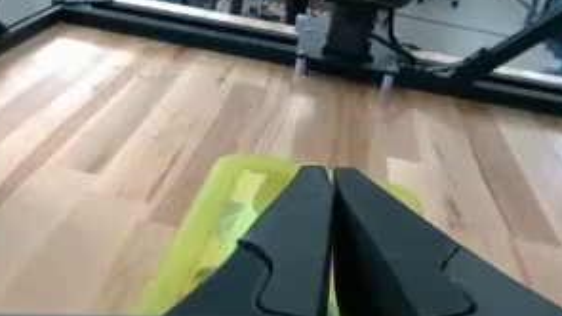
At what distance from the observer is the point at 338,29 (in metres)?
0.741

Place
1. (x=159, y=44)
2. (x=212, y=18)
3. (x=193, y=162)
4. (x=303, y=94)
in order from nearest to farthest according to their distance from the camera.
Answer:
(x=193, y=162) < (x=303, y=94) < (x=159, y=44) < (x=212, y=18)

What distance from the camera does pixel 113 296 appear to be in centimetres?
34.9

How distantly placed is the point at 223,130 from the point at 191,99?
7.0 cm

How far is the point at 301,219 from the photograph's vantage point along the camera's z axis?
0.275 ft

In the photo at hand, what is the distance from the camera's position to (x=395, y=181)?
1.727ft

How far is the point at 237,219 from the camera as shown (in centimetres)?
42.9

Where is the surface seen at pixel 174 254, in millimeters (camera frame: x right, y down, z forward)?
(-66, 58, 388)

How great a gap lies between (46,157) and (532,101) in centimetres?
55.5

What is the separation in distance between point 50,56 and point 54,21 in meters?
0.116

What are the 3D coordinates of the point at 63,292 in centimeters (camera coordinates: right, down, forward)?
(-11.8, 7.2, 34.4)

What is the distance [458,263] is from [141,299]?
30.1 centimetres

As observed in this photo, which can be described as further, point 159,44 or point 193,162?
point 159,44

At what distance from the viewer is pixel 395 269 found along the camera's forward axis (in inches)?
2.81

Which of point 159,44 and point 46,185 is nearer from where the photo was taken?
point 46,185

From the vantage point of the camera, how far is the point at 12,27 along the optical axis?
2.176ft

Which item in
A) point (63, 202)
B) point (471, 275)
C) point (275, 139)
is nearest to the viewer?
point (471, 275)

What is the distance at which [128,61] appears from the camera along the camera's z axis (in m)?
0.674

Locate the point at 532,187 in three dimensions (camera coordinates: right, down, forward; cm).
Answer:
(22.5, 2.6, 55.6)

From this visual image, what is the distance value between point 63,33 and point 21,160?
31.4 centimetres

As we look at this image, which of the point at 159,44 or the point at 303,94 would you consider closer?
the point at 303,94

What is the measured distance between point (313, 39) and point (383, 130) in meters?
0.201

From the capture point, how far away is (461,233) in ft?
1.535
